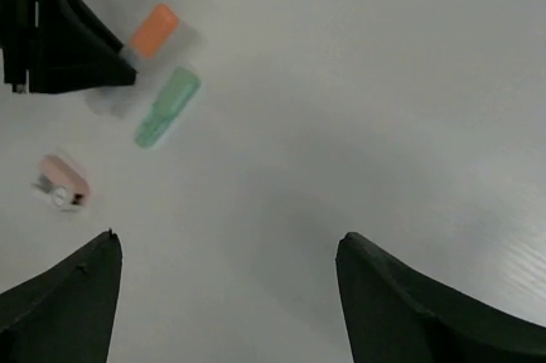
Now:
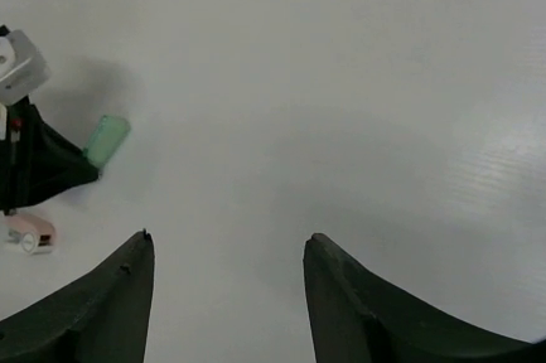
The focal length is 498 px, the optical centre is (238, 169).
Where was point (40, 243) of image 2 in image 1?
[73, 202]
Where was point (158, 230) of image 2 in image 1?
[207, 231]
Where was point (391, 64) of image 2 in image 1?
[522, 155]
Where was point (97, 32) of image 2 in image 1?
out of view
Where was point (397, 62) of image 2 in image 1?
[530, 155]
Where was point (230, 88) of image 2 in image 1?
[333, 114]
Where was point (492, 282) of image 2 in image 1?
out of view
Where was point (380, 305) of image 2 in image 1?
on the gripper
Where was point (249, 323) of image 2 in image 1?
[279, 358]
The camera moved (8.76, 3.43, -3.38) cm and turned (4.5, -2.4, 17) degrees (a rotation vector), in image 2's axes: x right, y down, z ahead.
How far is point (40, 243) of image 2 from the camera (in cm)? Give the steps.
Same point in image 1: (73, 202)
Lens distortion: small
Corrected for the turn = (73, 202) rotated by (-4.5, 2.4, -17) degrees = (116, 284)
Disparity in x = 116 - 40 = 76 px
Pixels from centre = 116 - 238 = -122 px
Depth = (focal length * move right - pixels from centre * move ahead) / disparity = (498 * 8.76 - (-122) * (-3.38)) / 76 = (4362.48 - 412.36) / 76 = 3950.12 / 76 = 52.0 cm
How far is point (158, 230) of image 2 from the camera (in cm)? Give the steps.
Same point in image 1: (207, 231)
Lens distortion: small
Corrected for the turn = (207, 231) rotated by (-4.5, 2.4, -17) degrees = (253, 274)
Disparity in x = 253 - 158 = 95 px
Pixels from centre = 253 - 238 = 15 px
Depth = (focal length * move right - pixels from centre * move ahead) / disparity = (498 * 8.76 - 15 * (-3.38)) / 95 = (4362.48 - (-50.7)) / 95 = 4413.18 / 95 = 46.5 cm
